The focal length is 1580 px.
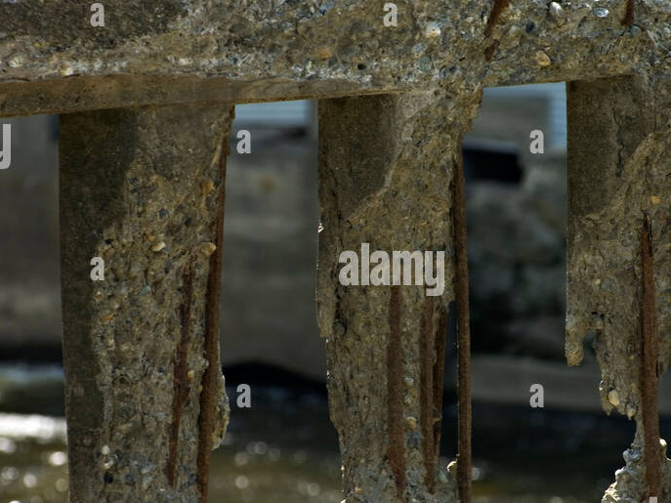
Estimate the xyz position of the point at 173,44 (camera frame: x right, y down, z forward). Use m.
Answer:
(-0.42, -0.54, 4.13)

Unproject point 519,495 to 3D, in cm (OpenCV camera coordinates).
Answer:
(133, 178, 1137)

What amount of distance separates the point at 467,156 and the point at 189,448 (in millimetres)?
9471

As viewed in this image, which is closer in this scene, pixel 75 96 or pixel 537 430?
pixel 75 96

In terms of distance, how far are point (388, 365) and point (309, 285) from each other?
8912 mm

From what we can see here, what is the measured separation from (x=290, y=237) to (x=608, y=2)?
9.20m

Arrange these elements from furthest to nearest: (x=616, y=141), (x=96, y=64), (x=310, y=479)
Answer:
(x=310, y=479), (x=616, y=141), (x=96, y=64)

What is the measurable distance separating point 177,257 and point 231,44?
628 millimetres

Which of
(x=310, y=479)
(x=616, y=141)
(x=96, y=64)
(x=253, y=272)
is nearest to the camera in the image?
(x=96, y=64)

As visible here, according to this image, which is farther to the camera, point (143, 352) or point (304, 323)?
point (304, 323)

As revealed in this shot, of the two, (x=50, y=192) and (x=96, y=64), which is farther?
(x=50, y=192)

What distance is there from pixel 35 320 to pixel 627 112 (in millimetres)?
10678

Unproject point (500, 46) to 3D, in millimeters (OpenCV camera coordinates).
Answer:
(484, -601, 4635)

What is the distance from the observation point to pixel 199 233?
4.45m

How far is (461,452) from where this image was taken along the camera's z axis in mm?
4816

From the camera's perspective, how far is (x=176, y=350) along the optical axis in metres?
4.47

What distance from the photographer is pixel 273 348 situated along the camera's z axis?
46.2 feet

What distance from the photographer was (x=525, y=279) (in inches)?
523

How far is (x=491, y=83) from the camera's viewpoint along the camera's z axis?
4627mm

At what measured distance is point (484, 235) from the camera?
43.8ft

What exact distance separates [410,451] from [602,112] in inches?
47.6

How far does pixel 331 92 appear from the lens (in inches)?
174

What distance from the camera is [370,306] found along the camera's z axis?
4.77m
